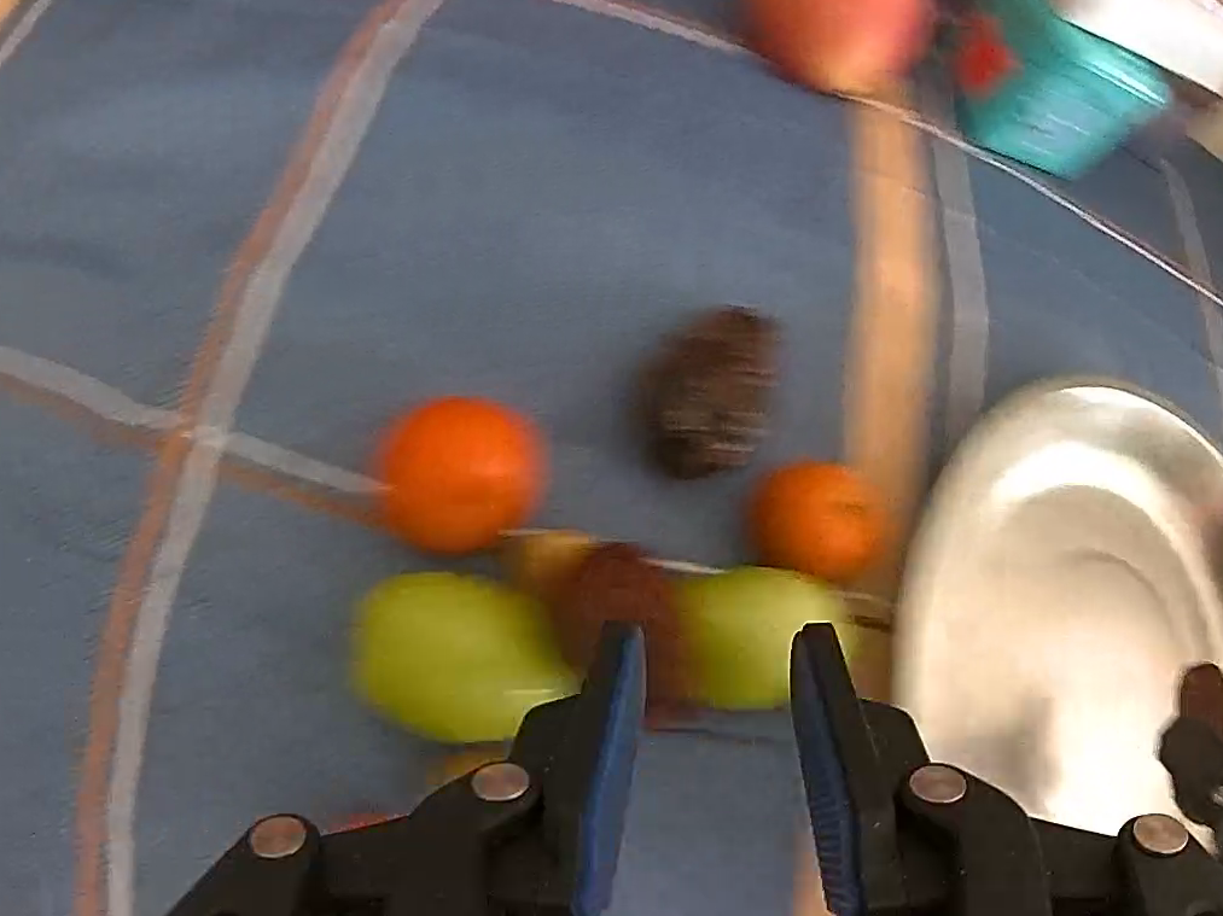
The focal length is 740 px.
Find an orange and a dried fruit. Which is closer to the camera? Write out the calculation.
Orange: at (458, 465), depth: about 17.0 cm
Dried fruit: at (712, 373), depth: about 20.6 cm
Compare the depths: 17.0 < 20.6
Closer: orange
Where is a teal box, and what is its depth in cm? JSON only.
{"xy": [1048, 95], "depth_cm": 28.7}
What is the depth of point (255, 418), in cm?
18.4
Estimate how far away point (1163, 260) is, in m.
0.352
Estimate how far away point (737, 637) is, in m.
0.179
